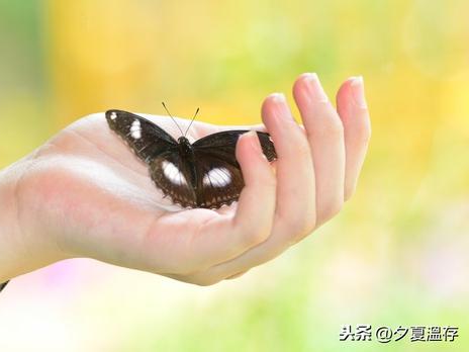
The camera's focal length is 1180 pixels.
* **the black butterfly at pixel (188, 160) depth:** 56.6 cm
